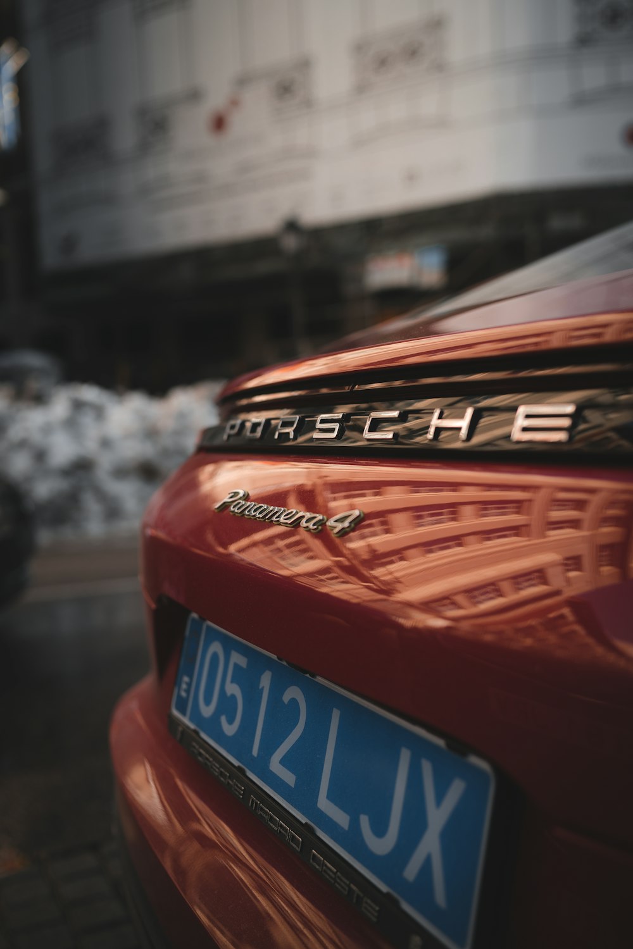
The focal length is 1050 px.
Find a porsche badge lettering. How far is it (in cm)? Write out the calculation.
Pixel: (395, 419)
Edges: (222, 434), (572, 419)
Size in the image = √((572 − 222)² + (434 − 419)²) = 350 px
Actual size ≈ 29.0 cm
Distance from the camera = focal length × actual size / size in the image = 1050 × 29.0 / 350 = 87.0 cm
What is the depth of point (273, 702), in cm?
89.1
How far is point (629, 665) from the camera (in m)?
0.650
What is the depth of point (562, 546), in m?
0.702
